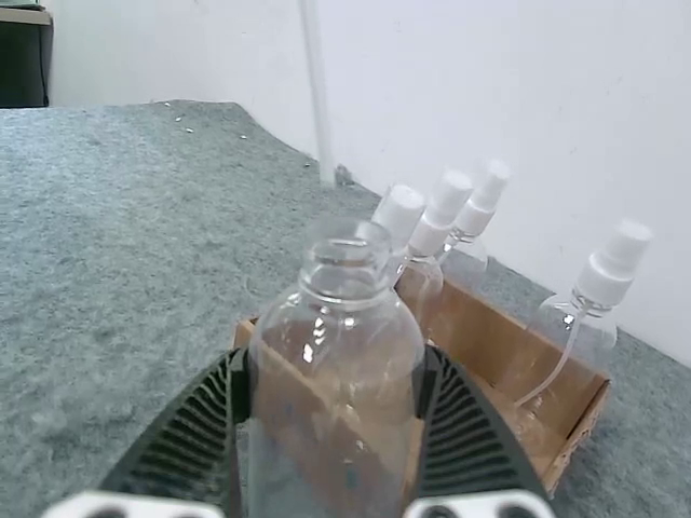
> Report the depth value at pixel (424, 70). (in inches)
Approx. 20.1 in
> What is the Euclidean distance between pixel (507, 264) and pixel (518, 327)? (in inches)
Approx. 7.6 in
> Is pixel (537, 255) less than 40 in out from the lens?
Yep
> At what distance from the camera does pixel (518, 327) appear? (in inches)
Approx. 12.3 in
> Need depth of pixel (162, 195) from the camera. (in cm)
Approx. 46.2 cm
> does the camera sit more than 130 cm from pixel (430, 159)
Nope
